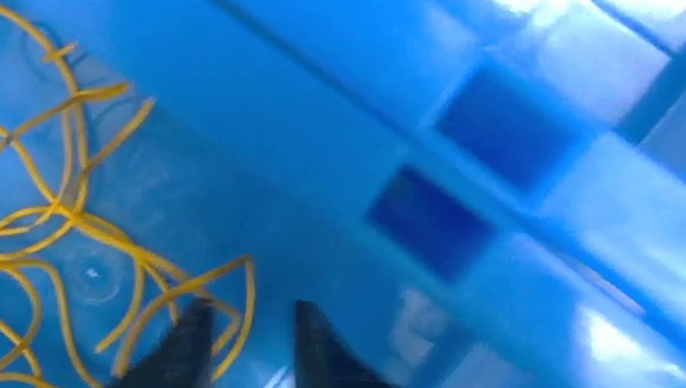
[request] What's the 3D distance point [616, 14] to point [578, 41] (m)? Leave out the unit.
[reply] 0.010
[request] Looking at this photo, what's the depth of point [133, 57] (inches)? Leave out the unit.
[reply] 2.4
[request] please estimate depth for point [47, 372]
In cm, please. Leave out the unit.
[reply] 17.4
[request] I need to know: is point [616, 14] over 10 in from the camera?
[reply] no
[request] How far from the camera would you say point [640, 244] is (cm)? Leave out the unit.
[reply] 6.1
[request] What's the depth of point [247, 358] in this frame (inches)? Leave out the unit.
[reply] 6.8
